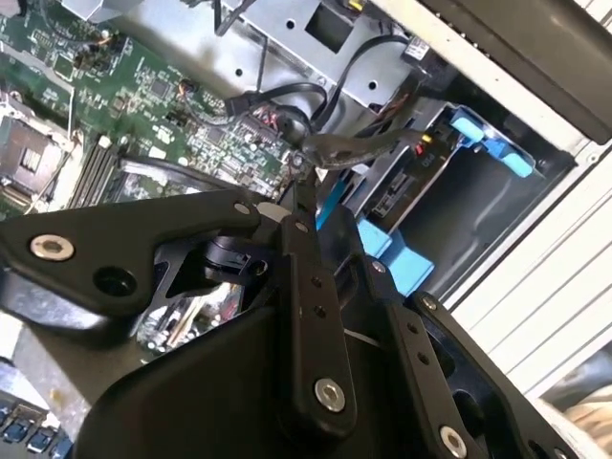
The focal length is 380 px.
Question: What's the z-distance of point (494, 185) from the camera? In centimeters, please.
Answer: 24.0

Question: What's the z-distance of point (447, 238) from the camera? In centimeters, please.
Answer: 25.2

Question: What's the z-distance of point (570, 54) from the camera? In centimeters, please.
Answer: 16.0

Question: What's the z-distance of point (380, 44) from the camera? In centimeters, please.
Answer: 21.3

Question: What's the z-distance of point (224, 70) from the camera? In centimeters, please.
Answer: 31.7

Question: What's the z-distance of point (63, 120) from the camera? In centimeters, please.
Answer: 32.5

